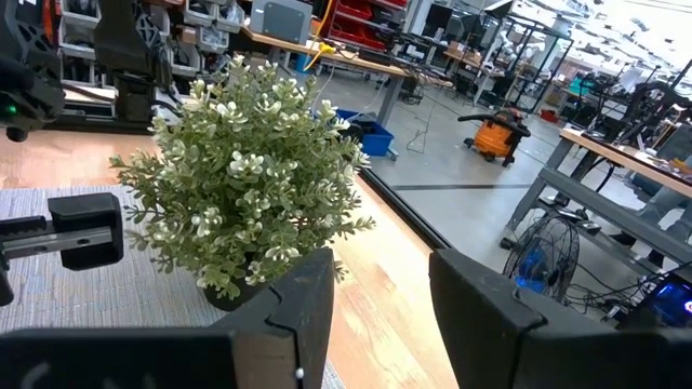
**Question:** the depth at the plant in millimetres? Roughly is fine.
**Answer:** 234 millimeters

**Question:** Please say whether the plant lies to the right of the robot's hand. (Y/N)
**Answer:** N

